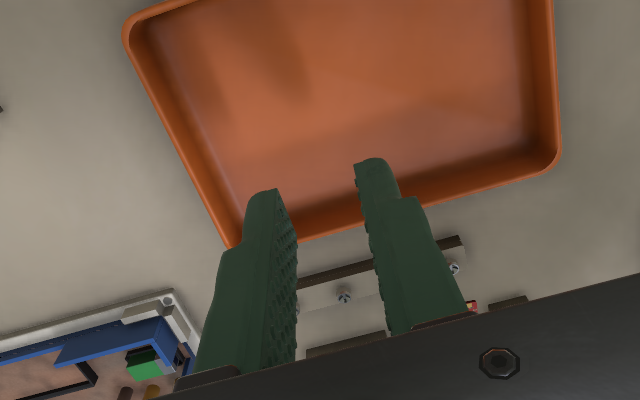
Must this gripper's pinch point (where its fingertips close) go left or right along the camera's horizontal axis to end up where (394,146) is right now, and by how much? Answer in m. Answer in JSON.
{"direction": "right", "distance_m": 0.032}

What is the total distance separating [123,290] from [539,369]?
9.41 inches

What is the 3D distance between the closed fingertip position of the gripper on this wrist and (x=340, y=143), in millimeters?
63

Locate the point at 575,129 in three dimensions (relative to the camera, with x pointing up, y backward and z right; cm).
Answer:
(3.2, -21.5, 11.8)

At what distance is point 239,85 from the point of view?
0.196m

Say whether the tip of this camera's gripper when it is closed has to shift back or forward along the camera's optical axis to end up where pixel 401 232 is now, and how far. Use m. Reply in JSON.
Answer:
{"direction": "back", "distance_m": 0.047}

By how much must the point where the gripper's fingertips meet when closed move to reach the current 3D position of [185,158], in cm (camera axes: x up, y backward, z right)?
(1.7, -3.6, -5.5)

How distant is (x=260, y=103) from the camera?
0.655 ft

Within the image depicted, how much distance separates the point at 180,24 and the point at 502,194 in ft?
0.545

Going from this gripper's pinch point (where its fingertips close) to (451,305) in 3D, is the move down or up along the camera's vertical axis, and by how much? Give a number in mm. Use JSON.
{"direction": "down", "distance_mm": 18}

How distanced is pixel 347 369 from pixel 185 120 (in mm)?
159

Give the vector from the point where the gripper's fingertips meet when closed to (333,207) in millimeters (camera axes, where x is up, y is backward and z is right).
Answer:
(-3, -69, 5)

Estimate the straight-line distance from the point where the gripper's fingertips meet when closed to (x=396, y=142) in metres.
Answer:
0.072

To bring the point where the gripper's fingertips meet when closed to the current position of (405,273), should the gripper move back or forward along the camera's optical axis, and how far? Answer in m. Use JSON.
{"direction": "back", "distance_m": 0.059}

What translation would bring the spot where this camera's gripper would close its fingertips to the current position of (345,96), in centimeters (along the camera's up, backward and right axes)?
(4.4, -4.7, 1.0)

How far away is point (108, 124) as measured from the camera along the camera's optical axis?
206 mm

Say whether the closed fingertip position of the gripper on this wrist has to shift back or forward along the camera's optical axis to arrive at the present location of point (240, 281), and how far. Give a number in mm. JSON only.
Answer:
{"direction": "back", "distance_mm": 43}

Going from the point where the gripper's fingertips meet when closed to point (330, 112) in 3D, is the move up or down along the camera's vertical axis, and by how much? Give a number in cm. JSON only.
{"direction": "up", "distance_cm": 3.8}

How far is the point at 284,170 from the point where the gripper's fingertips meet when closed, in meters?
0.067

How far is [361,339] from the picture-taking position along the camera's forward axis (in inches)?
10.68
